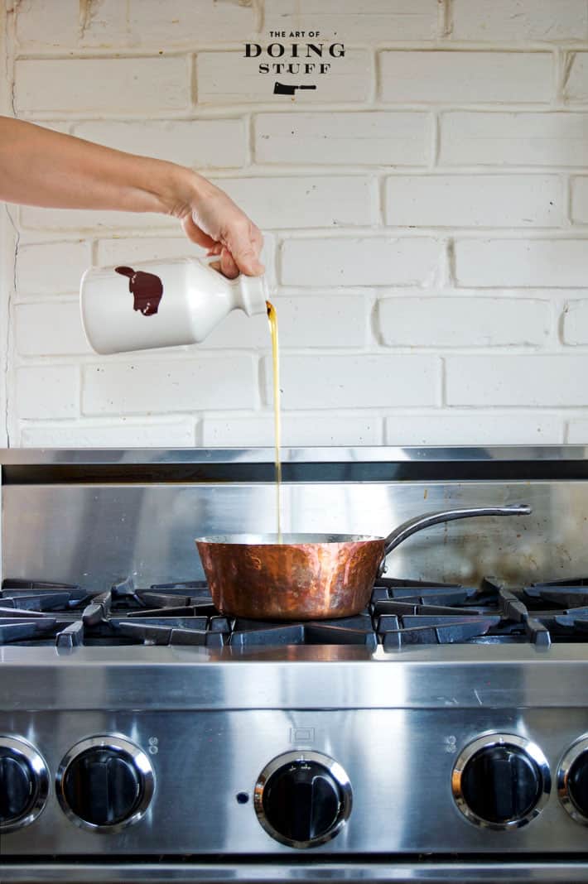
Okay, how far behind the stainless steel pot handle at (x=444, y=517) does the surface at (x=286, y=314) sit? Tell me briefly.
Answer:
Around 0.7 ft, I think.
Give the depth of the copper saucepan relative to the camera. Answer in a sentence.
Answer:
It's about 3.8 ft away.
How far into the scene is the surface at (x=518, y=741), counting from the camera? Tell me briefly.
Answer:
About 3.5 ft.
The white ceramic jug — depth? Answer in a sentence.
Answer:
I'd estimate 4.1 ft.
How far do you reckon the copper saucepan at (x=310, y=568) is from the stainless steel pot handle at (x=444, y=517)? Tell me briefly.
Answer:
~0.7 ft
i need the depth for the surface at (x=68, y=389)
Answer in a sentence.
Answer:
It's 5.1 ft away.
Compute the depth of the surface at (x=87, y=228) in camera coordinates. Tell me briefly.
Answer:
Somewhere near 5.1 ft.
